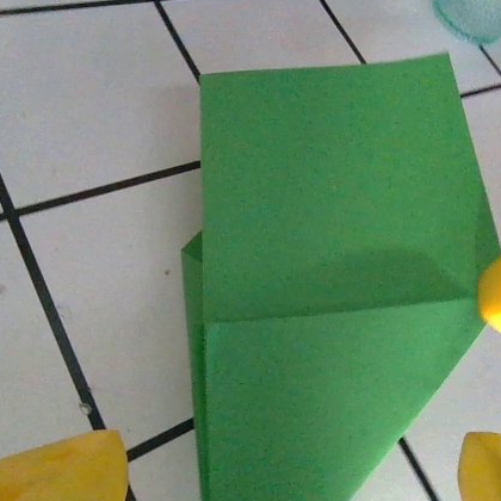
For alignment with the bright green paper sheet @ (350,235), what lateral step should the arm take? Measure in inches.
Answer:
right 0.8
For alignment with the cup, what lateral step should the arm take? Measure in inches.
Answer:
right 4.7
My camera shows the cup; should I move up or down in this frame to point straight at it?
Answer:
up
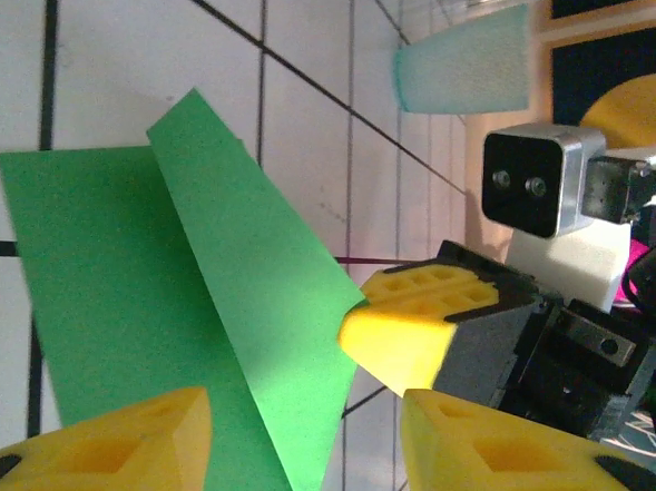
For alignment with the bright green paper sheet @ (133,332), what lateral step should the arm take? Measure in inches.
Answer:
left 2.2
